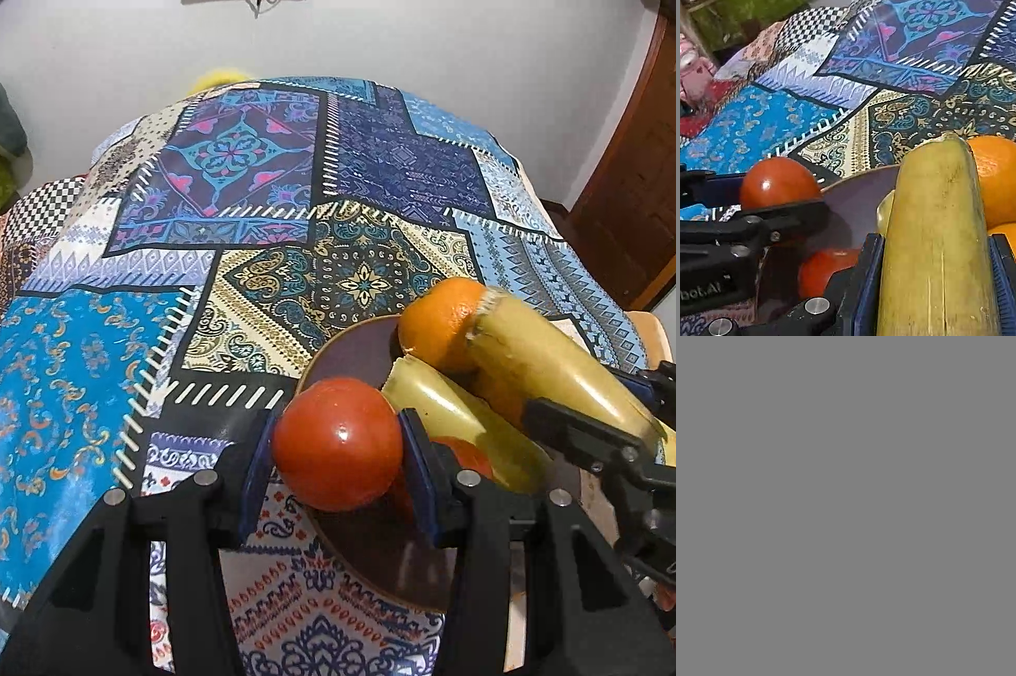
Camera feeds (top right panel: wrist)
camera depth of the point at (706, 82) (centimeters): 89.7
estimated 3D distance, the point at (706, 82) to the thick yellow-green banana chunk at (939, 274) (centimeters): 97.2
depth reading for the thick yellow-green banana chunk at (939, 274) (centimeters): 8.6
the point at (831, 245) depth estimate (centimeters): 20.5
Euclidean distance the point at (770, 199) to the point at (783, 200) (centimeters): 0.7
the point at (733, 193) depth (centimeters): 18.8
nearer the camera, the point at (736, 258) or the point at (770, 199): point at (736, 258)
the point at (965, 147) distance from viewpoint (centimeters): 13.1
